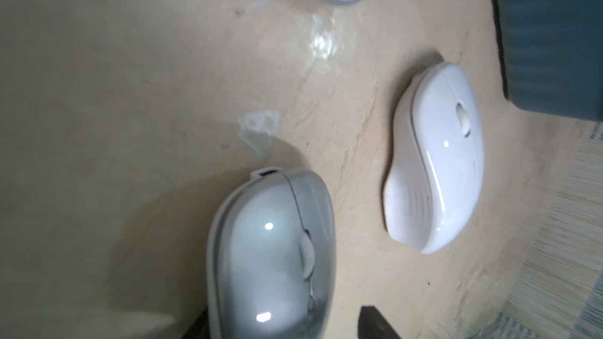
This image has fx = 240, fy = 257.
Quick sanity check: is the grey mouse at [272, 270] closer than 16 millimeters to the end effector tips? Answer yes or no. no
